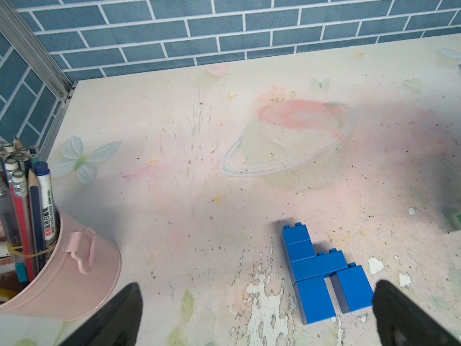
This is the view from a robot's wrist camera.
[request] I'm trying to aim at the blue square lego brick at (x=314, y=303) — tell me the sideways and up/down shift.
[reply] right 6.3cm; down 16.6cm
[request] How far in front of the tool tip does the blue square lego brick at (x=314, y=303) sit along the gripper's pointing direction, ignoring sideways offset?
[reply] around 9.6cm
